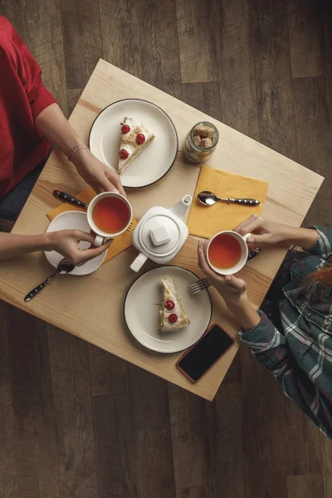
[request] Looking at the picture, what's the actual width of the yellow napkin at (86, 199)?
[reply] 17 centimeters
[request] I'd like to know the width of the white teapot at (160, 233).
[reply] 11 centimeters
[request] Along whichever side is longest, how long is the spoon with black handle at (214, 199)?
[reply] 15 centimeters
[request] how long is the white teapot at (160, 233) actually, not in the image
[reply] 21 centimeters
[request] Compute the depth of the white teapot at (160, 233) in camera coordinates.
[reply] 123 centimeters
